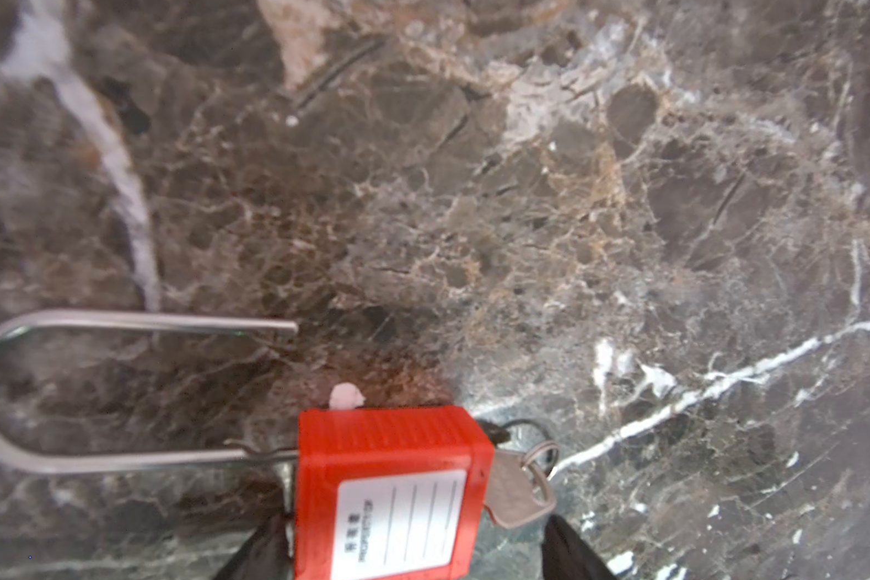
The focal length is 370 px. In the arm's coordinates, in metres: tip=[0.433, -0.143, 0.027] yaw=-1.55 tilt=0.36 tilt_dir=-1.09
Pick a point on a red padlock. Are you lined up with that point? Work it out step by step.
Red padlock: pixel (389, 505)
Going straight down, the gripper lands at: (408, 539)
Gap right in the picture ≈ -0.006 m
Gap up in the picture ≈ 0.015 m
Picture right, in the arm's axes = (cos(yaw), sin(yaw)) = (cos(-1.55), sin(-1.55)) = (0.021, -1.000)
Picture up, in the arm's axes = (-sin(yaw), cos(yaw)) = (1.000, 0.021)
Move = gap right * picture right + gap up * picture up = -0.006 * (0.021, -1.000) + 0.015 * (1.000, 0.021) = (0.015, 0.006) m
New position = tip + move = (0.433, -0.143) + (0.015, 0.006) = (0.448, -0.137) m
Distance to move = sqrt(0.015^2 + 0.006^2) = 0.016 m
Lined up (within 0.02 m)? 0.016 < 0.02, so yes
